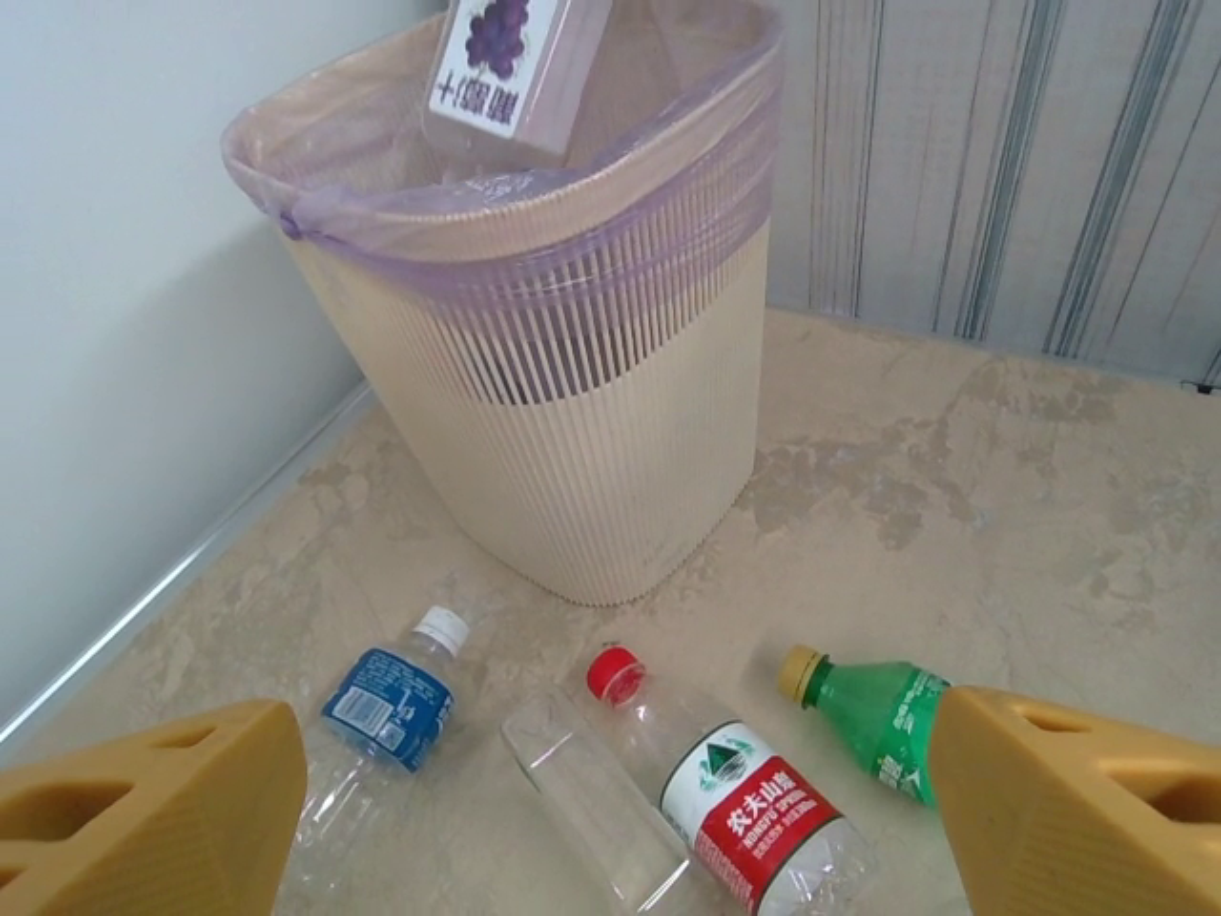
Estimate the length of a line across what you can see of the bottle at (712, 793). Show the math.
Physical size ≈ 5.9 cm
Edges: (676, 830), (764, 743)
Size in the image = sqrt((764 - 676)^2 + (830 - 743)^2) = 124 px
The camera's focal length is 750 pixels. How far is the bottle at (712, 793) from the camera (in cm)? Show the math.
Depth = focal length * physical size / size in the image = 750 * 5.9 / 124 = 35.7 cm
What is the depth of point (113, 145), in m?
0.541
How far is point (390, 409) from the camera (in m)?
0.454
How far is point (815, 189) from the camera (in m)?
0.663
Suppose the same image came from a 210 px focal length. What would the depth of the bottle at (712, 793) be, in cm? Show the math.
Depth = focal length * physical size / size in the image = 210 * 5.9 / 124 = 10.0 cm
